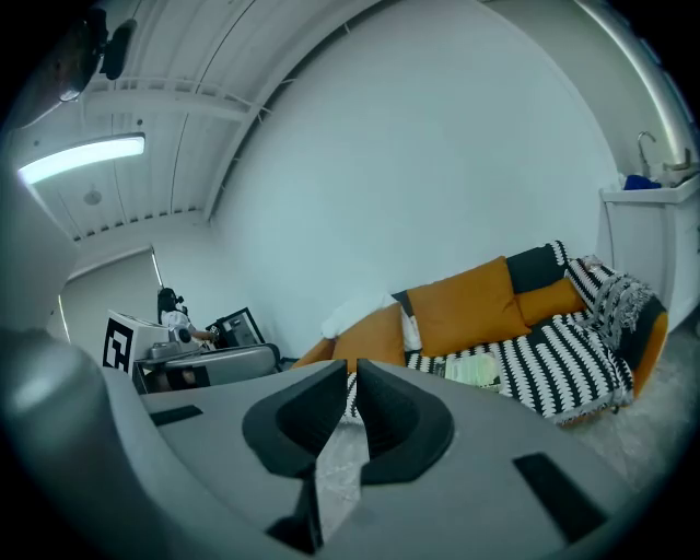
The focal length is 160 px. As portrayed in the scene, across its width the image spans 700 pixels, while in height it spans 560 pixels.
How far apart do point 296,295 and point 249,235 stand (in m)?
0.944

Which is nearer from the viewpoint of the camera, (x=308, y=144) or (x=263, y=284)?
(x=308, y=144)

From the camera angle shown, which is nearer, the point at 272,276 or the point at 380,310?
the point at 380,310

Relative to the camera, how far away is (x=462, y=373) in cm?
53.8

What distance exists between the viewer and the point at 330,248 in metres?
1.239

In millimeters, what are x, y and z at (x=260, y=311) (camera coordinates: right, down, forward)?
(-1256, 444, 2127)

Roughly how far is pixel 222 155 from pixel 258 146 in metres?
0.599

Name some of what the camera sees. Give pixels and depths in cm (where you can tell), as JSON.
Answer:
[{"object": "sofa", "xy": [568, 351]}, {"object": "book", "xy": [479, 370], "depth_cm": 49.8}]

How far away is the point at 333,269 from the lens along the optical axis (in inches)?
50.70

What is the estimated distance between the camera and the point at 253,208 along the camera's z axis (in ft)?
5.142

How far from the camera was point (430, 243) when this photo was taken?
0.887m

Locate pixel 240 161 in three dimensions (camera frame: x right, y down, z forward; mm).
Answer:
(-1288, -1377, 1472)

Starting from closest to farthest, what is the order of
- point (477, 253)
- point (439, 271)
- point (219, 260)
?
point (477, 253) < point (439, 271) < point (219, 260)

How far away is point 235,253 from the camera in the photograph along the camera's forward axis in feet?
6.686

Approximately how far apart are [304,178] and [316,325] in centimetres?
132.4

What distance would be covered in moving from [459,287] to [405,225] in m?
0.463

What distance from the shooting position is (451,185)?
28.84 inches

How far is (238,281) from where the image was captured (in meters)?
2.258
